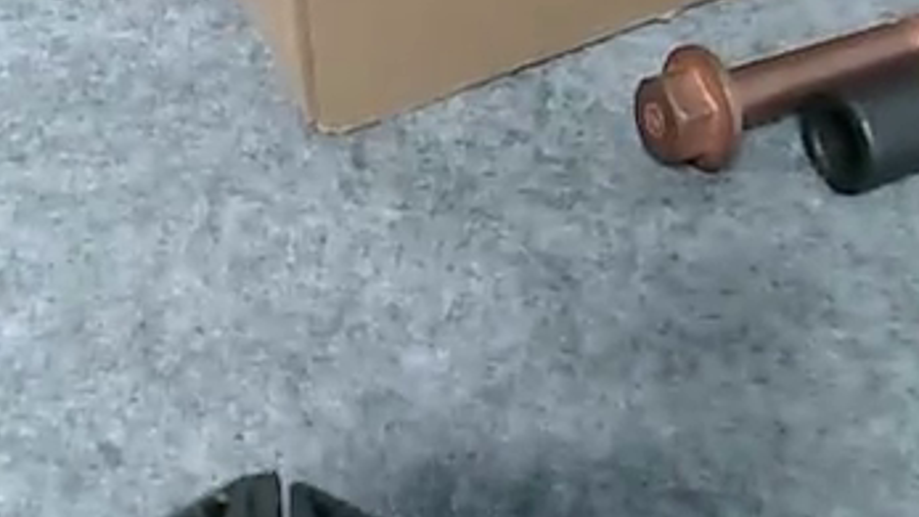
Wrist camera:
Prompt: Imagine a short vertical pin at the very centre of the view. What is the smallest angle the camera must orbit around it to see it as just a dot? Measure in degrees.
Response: 29 degrees

